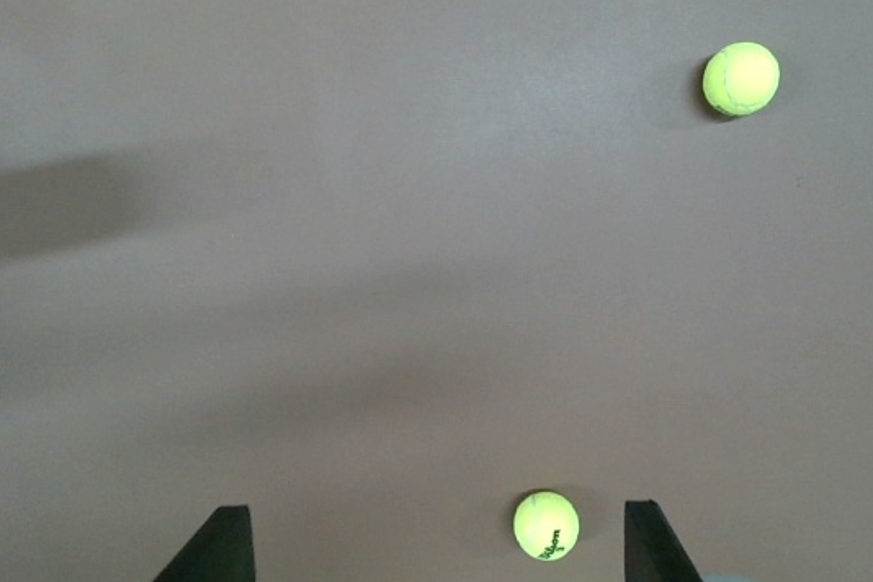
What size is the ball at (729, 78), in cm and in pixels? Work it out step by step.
True size ~ 6.5 cm
Opposite edges: (703, 78), (778, 78)
Apparent size = 778 - 703 = 75 px
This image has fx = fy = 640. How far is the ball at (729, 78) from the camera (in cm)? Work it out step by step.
Distance = focal length * true size / apparent size = 640 * 6.5 / 75 = 55.5 cm
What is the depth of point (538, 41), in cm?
61.0
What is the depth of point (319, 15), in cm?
60.3
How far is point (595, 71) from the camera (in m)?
0.62
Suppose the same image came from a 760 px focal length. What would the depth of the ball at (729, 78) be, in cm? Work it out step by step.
Distance = focal length * true size / apparent size = 760 * 6.5 / 75 = 65.9 cm
